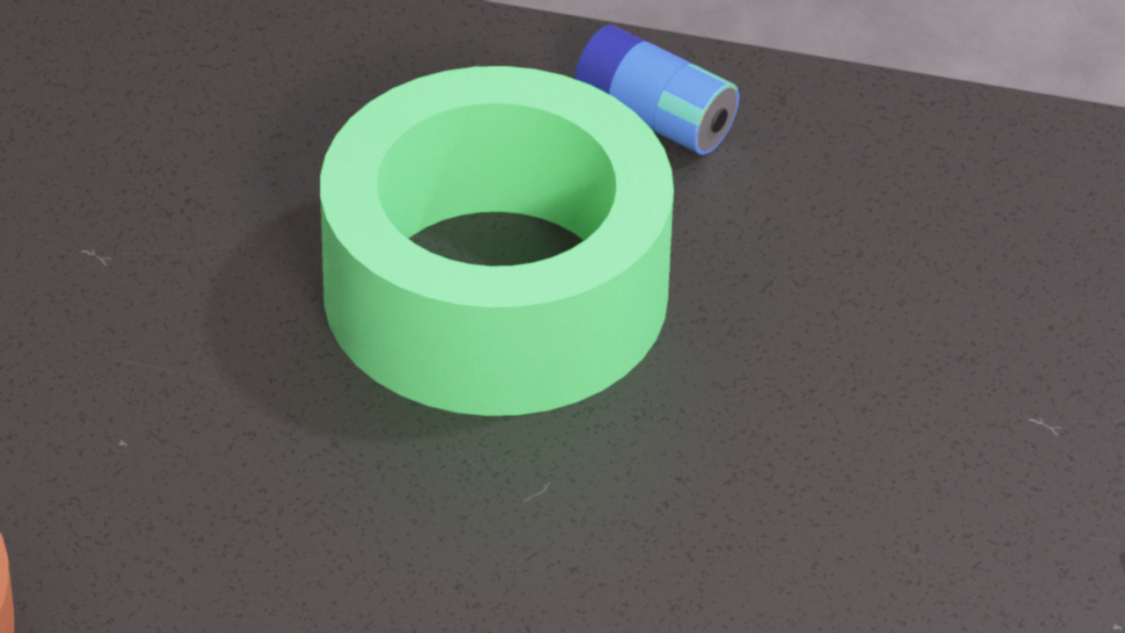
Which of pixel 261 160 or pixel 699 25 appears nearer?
pixel 261 160

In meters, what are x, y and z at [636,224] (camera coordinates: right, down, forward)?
(0.023, -0.029, 1.318)

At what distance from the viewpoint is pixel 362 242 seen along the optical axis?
1310 mm

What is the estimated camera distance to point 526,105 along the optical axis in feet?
4.452

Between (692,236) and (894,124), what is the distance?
0.295 feet

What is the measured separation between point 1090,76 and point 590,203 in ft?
3.753

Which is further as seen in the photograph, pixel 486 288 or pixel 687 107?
pixel 687 107

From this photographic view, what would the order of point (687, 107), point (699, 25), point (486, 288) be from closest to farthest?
point (486, 288) < point (687, 107) < point (699, 25)

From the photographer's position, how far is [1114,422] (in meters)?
1.328

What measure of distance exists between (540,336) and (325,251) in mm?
79

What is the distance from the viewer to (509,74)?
1368 mm

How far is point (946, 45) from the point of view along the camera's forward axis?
2.484 meters

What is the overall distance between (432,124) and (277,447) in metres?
0.121

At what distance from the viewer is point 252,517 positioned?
1292 millimetres

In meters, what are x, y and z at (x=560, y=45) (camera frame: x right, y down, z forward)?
(-0.001, -0.094, 1.451)

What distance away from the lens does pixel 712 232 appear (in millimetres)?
1386

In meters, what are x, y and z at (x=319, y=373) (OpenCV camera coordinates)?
(-0.077, 0.018, 1.337)

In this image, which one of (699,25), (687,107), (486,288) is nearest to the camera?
(486,288)

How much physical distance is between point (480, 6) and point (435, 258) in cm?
18.3

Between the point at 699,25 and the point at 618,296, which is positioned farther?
the point at 699,25

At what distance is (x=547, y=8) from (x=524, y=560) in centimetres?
124.6

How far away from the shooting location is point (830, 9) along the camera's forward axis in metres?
2.505

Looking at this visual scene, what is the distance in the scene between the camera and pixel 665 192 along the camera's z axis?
132.9 centimetres
